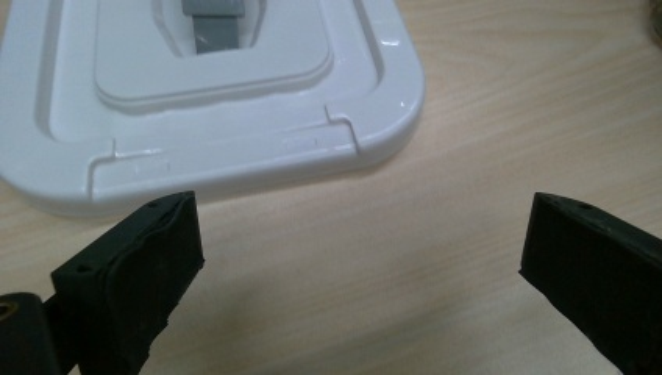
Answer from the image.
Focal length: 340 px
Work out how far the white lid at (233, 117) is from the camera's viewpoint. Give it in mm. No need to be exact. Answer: ~135 mm.
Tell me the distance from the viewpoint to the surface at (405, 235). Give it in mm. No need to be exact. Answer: ~124 mm.
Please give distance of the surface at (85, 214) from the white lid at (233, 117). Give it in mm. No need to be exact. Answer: ~64 mm.
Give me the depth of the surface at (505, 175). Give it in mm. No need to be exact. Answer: ~137 mm.
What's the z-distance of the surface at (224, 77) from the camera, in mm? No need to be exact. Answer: ~138 mm.
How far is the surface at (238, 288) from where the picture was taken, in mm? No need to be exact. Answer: ~114 mm.
